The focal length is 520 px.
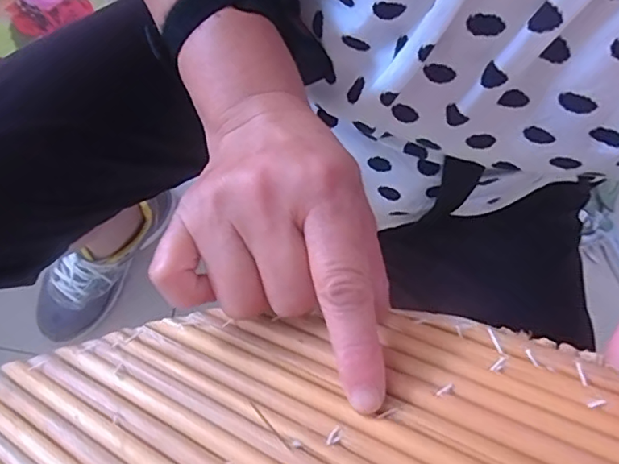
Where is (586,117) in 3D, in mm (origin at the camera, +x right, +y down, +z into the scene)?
(137, -58, 264)

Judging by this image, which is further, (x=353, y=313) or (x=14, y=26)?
(x=14, y=26)

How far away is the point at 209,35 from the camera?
0.26 metres

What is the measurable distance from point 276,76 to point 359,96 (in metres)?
0.07

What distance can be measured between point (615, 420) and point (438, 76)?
0.575 ft

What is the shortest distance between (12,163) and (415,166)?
0.26m

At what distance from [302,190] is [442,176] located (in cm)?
21.0

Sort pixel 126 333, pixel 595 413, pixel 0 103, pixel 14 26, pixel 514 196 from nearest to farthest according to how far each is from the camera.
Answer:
1. pixel 595 413
2. pixel 126 333
3. pixel 0 103
4. pixel 514 196
5. pixel 14 26

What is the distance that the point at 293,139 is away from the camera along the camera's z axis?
21.5cm

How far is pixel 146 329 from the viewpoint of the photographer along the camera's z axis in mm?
234

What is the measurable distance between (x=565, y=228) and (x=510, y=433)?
308 mm

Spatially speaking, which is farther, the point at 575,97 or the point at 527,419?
the point at 575,97

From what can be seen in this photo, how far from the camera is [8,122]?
11.23 inches

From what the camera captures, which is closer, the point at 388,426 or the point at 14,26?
the point at 388,426

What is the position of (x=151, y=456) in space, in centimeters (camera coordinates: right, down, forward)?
(-5.8, 8.0, 19.5)

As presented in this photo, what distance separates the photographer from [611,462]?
6.77 inches

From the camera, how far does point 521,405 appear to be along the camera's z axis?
0.618ft

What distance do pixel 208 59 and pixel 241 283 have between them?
121 millimetres

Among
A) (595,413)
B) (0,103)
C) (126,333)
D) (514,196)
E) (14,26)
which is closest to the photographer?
(595,413)

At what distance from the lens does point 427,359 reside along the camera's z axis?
205 mm

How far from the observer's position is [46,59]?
315mm

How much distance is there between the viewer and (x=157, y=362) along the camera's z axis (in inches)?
8.76

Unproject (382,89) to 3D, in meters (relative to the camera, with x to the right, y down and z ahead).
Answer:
(0.039, -0.079, 0.282)
